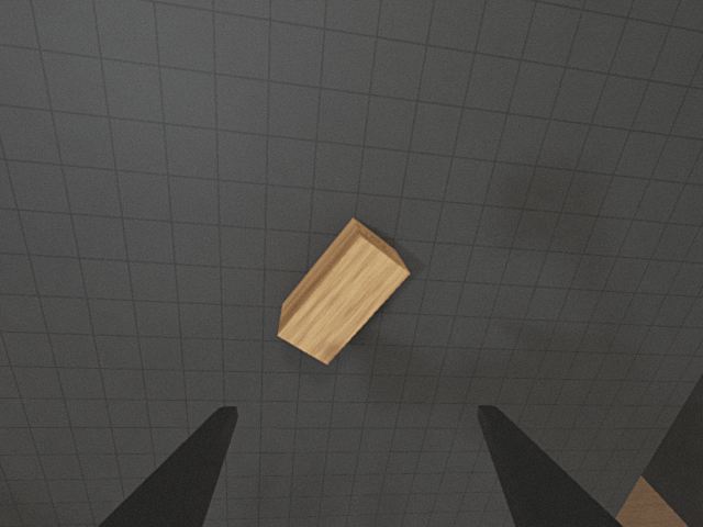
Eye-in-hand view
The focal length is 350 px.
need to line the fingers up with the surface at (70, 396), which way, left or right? left
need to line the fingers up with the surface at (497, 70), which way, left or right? right
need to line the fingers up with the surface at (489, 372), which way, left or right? right
